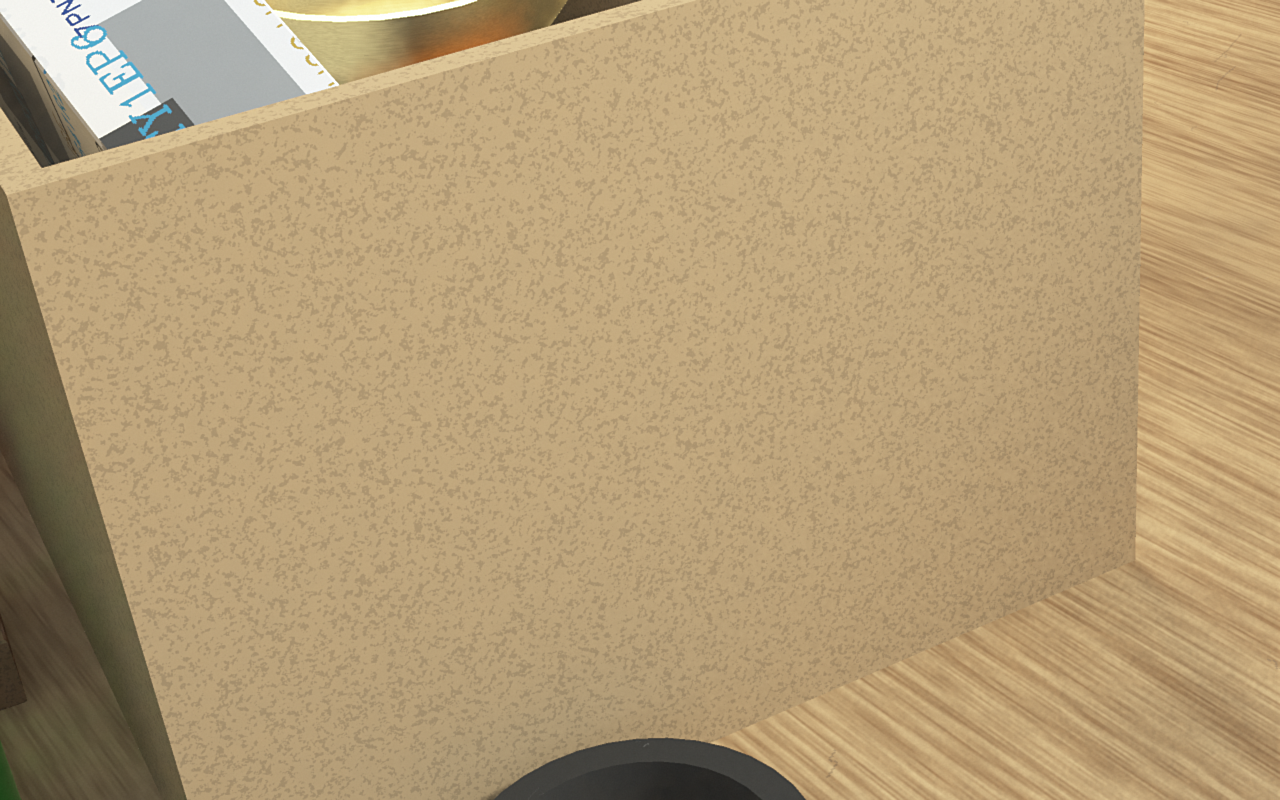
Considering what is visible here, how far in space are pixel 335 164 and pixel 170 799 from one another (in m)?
0.205

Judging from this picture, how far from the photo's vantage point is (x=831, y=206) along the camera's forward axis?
51.8cm

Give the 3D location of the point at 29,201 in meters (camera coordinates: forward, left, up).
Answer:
(0.421, 0.129, 0.042)

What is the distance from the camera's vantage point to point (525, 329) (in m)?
0.491

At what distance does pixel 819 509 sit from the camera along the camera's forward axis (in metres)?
0.560

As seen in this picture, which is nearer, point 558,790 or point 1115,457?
point 558,790

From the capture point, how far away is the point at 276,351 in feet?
1.515

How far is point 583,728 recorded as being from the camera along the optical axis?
0.554 meters

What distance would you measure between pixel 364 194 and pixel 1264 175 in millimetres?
524

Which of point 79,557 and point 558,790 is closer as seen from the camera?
point 558,790

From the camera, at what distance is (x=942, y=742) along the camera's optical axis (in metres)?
0.567

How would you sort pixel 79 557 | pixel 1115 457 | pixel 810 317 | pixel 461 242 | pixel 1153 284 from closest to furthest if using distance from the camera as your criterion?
pixel 461 242 < pixel 810 317 < pixel 79 557 < pixel 1115 457 < pixel 1153 284

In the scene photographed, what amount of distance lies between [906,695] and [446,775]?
140mm

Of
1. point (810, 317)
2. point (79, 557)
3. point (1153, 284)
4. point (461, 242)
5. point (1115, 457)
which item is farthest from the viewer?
point (1153, 284)

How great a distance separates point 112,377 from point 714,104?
158 millimetres

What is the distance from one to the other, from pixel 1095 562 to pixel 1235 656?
0.182 feet

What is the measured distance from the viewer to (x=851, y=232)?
525 mm

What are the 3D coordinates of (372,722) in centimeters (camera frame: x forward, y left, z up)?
(51.9, 7.0, -8.4)

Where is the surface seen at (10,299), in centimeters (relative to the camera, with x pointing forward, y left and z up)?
(49.6, 15.7, 2.5)

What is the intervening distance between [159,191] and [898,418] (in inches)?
8.81

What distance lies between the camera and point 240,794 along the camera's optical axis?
1.671ft

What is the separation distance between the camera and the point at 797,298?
0.526 metres

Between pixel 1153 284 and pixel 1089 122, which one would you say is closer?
pixel 1089 122
